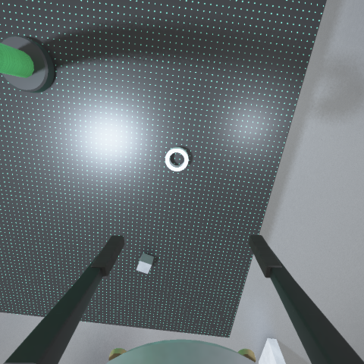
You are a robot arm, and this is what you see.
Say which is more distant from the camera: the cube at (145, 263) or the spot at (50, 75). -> the cube at (145, 263)
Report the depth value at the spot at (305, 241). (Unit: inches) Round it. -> approximately 46 in
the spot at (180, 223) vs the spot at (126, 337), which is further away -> the spot at (126, 337)
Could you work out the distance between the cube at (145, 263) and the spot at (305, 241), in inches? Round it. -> approximately 43 in
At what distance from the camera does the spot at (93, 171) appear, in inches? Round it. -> approximately 17 in
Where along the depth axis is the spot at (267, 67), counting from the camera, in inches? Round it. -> approximately 14 in
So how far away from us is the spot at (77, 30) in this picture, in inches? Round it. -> approximately 14 in
